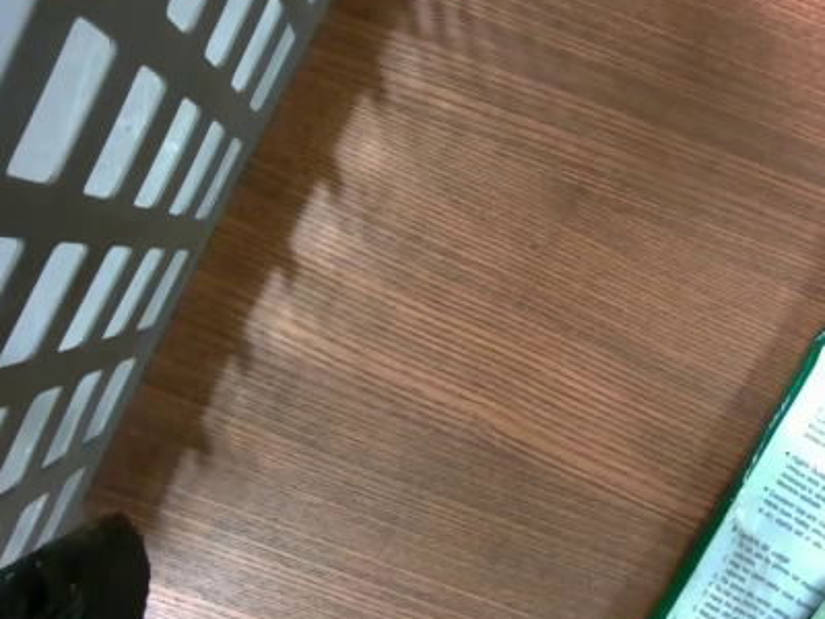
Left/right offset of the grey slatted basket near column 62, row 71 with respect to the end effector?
2.6 in left
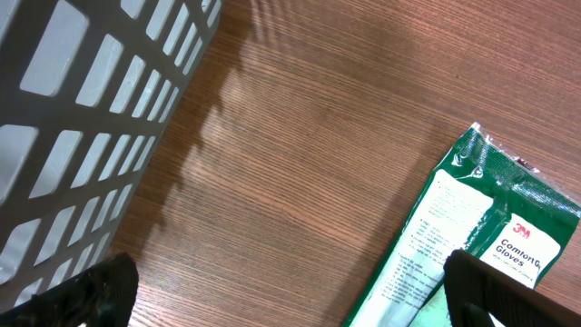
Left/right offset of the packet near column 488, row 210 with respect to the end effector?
6.5 in right
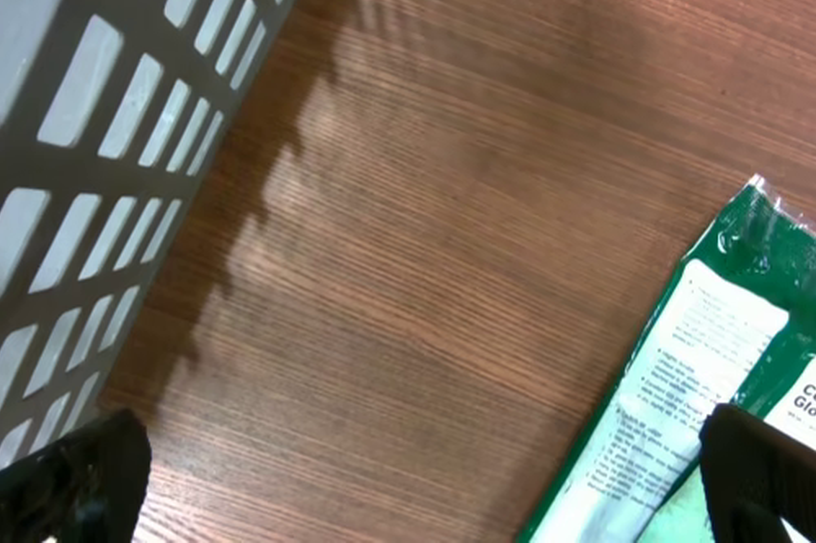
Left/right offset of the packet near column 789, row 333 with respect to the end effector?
6.7 in right
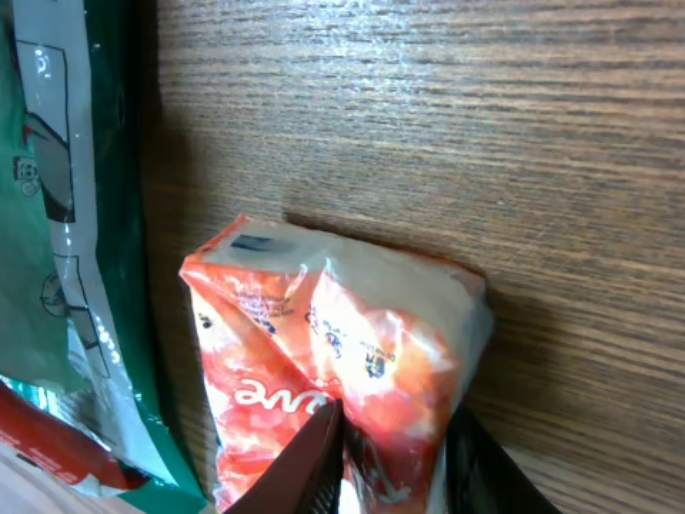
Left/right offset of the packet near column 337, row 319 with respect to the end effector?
0.4 in left
